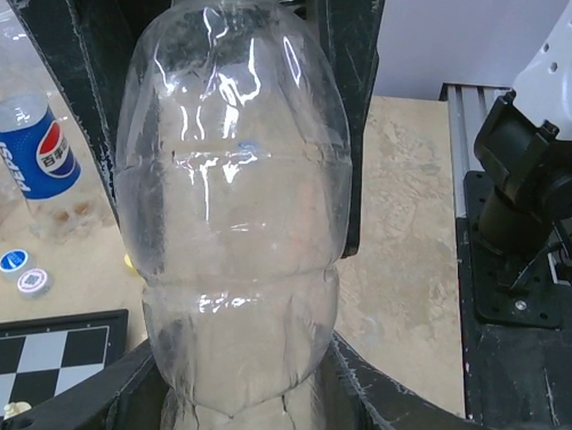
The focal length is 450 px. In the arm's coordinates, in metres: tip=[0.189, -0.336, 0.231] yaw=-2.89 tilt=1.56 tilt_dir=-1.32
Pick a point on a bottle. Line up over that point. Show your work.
Bottle: pixel (234, 168)
Where the gripper would land: (248, 337)
Offset right in the image ≈ 0.005 m (measured parallel to the ground, though from here the point appears left of the landing spot)
Offset up in the image ≈ -0.005 m (measured parallel to the ground, though from here the point appears above the landing spot)
Image right, in the arm's axes = (cos(yaw), sin(yaw)) = (cos(-2.89), sin(-2.89)) = (-0.969, -0.249)
Image up, in the arm's axes = (-sin(yaw), cos(yaw)) = (0.249, -0.969)
Move = offset right × image right + offset up × image up = 0.005 × (-0.969, -0.249) + (-0.005) × (0.249, -0.969) = (-0.006, 0.004) m
Target = tip + move = (0.189, -0.336) + (-0.006, 0.004) = (0.183, -0.332) m
Length of the move = √((-0.006)² + 0.004²) = 0.007 m
Lined up before the move (within 0.02 m)? 0.007 < 0.02, so yes
